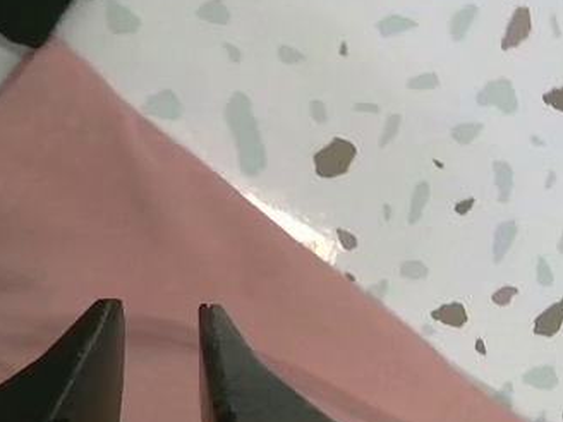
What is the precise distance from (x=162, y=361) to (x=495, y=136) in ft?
0.556

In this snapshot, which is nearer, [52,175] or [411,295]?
[52,175]

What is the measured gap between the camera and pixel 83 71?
0.676ft

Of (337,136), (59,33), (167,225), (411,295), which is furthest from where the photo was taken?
(411,295)

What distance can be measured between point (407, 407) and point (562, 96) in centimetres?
15.2

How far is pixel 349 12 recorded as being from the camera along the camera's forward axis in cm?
26.0

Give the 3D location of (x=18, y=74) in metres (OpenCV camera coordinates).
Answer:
(-0.084, -0.044, 0.204)

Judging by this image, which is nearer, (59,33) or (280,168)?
(59,33)

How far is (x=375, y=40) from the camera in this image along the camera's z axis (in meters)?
0.267

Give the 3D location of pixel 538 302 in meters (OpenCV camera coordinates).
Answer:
(0.116, 0.042, 0.322)

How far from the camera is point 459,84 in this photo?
287 mm

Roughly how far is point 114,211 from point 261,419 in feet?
0.515

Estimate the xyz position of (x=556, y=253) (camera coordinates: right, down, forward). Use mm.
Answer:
(125, 19, 323)

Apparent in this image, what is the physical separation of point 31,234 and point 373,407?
15.7 centimetres

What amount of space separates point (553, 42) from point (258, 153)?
0.480ft

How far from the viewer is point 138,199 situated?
0.760 ft

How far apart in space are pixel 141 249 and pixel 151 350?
0.038 meters

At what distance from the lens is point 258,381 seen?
0.322ft

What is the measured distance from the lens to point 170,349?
0.244 meters

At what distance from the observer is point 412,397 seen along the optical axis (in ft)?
0.961

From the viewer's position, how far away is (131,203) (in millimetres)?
231

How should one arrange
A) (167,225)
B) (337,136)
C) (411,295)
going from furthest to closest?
(411,295) > (337,136) > (167,225)
